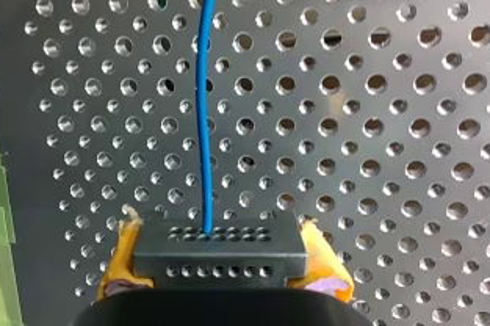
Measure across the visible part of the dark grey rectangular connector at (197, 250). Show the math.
Real size ≈ 4.1 cm
Endpoints: (135, 251), (304, 249)
Apparent size = √((304 - 135)² + (251 - 249)²) = 169 px
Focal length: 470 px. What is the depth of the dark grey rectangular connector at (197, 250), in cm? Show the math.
Distance = focal length × real size / apparent size = 470 × 4.1 / 169 = 11.4 cm
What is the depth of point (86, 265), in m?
0.292
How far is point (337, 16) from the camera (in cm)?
20.6
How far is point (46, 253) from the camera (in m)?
0.296
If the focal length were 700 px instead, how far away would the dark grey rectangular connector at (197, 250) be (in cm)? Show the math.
Distance = focal length × real size / apparent size = 700 × 4.1 / 169 = 17.0 cm
